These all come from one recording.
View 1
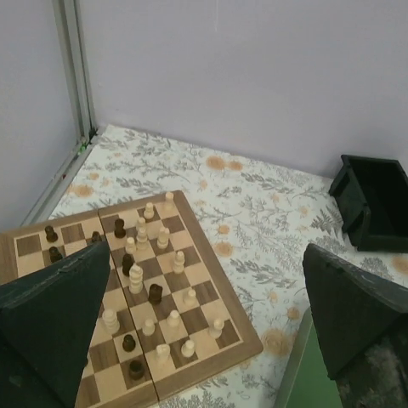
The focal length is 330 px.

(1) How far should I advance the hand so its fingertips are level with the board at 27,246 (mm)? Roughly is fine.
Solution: 174 mm.
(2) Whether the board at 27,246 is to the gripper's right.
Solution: No.
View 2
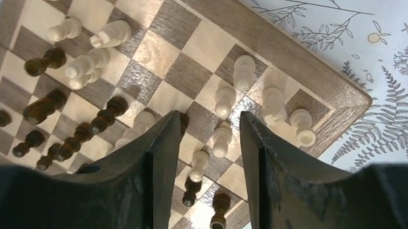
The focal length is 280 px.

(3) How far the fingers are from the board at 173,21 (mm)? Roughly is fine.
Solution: 95 mm.
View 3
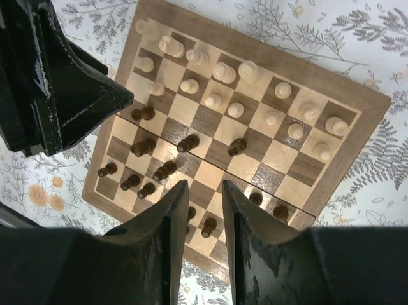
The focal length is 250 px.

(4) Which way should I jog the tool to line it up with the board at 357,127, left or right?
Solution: Right.
